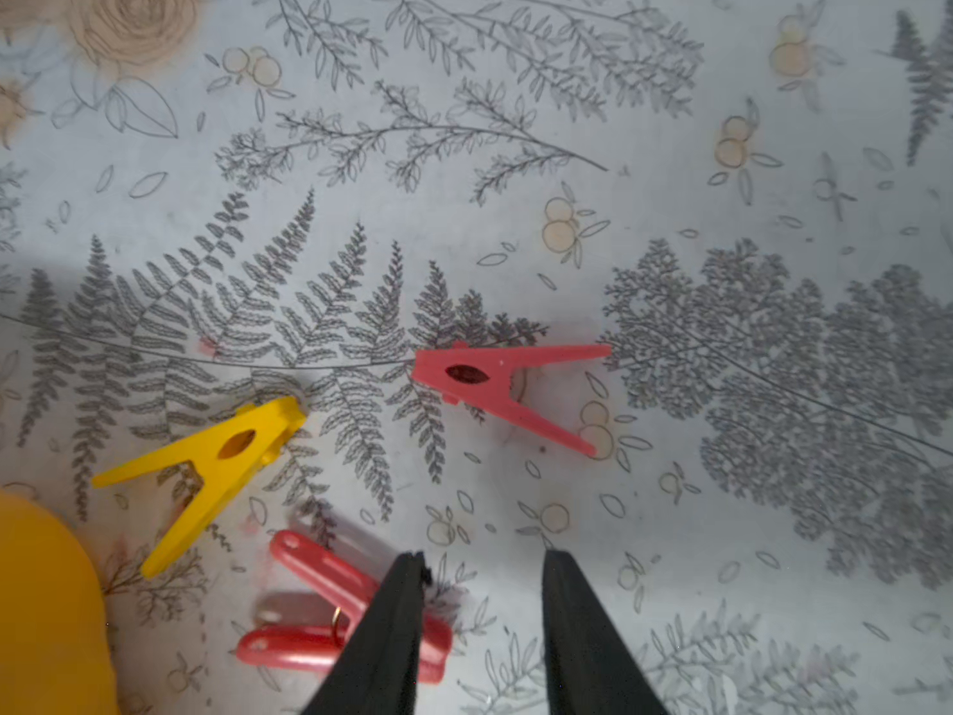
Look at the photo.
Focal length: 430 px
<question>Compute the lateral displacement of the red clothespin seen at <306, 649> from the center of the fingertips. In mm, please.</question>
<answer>Left 47mm.</answer>
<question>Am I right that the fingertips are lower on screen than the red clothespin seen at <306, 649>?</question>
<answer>No.</answer>
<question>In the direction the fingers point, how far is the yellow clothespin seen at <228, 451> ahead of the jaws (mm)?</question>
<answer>Around 29mm.</answer>
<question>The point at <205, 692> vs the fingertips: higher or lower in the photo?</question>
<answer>Lower.</answer>
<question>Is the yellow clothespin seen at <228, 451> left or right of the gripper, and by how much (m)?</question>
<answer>Left 0.070m.</answer>
